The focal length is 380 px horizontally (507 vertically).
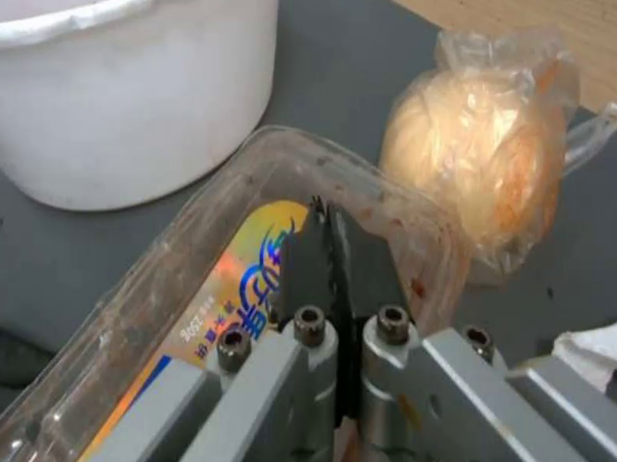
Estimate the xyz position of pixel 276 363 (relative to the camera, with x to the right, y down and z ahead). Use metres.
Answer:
(-0.007, 0.020, 0.077)

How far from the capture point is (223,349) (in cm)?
8.6

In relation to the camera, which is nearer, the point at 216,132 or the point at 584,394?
the point at 584,394

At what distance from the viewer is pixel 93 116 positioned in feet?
0.564

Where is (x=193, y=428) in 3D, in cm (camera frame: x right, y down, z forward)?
(-2.2, 2.8, 7.2)

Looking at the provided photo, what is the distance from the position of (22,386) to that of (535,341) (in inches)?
8.71

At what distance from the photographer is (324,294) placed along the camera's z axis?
10.8 centimetres

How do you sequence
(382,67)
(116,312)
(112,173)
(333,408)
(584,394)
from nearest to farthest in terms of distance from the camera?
(584,394) → (333,408) → (116,312) → (112,173) → (382,67)

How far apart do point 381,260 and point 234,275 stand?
2.18 inches

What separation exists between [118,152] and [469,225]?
0.571 feet

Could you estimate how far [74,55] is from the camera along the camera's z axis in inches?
5.90

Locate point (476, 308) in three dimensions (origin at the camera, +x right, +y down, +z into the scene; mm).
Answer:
(76, 26, 175)

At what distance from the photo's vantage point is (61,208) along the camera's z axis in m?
0.214

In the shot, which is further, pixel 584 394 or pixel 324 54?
pixel 324 54

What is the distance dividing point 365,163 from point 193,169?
0.101 m

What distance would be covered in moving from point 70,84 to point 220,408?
144mm

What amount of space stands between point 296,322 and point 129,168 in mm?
149

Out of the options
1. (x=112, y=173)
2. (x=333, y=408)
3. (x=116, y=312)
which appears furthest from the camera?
(x=112, y=173)

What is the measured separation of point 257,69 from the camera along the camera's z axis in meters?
0.229

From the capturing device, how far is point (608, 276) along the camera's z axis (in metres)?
0.183

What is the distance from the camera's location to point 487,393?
0.226ft

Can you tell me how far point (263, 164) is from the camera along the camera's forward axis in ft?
0.703

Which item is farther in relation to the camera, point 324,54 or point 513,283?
point 324,54
